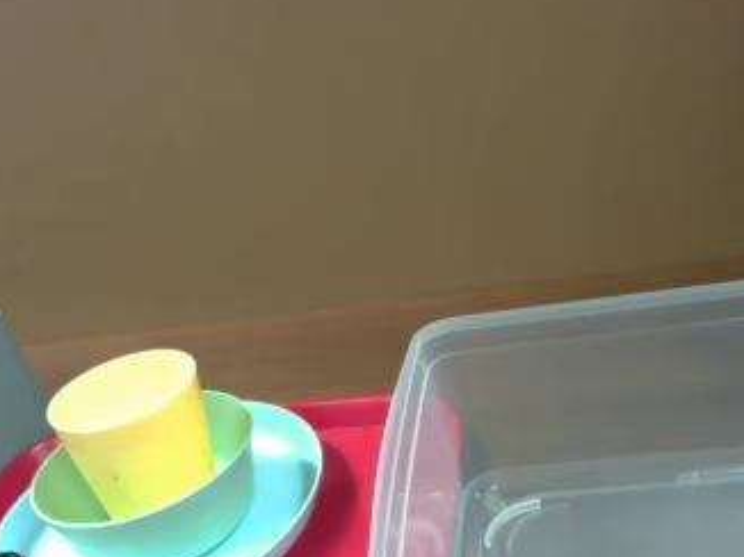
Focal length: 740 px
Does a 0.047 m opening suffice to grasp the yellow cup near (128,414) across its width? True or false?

False.

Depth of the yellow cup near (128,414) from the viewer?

Depth: 13.9 in.

